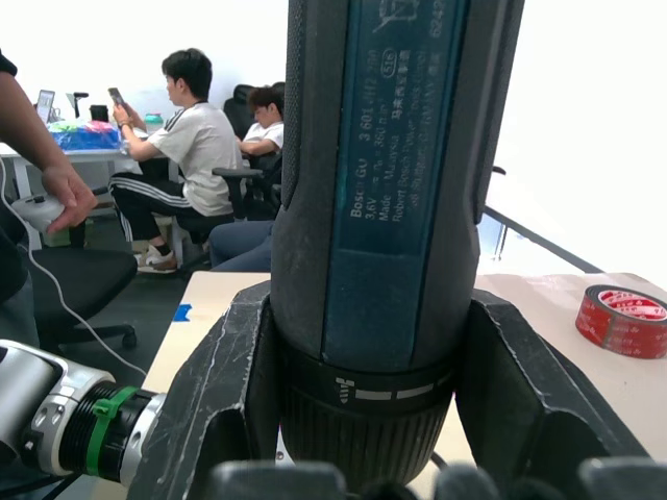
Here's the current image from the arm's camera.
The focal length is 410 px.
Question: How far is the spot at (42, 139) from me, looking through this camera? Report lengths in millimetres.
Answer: 655 millimetres

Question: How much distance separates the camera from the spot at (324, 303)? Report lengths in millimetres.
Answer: 66 millimetres

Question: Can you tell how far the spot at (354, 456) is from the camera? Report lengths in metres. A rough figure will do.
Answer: 0.08 metres

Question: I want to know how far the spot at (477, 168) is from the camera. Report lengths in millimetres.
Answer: 62 millimetres

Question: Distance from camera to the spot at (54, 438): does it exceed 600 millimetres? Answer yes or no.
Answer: no

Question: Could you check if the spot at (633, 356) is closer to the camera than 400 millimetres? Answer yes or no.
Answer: no

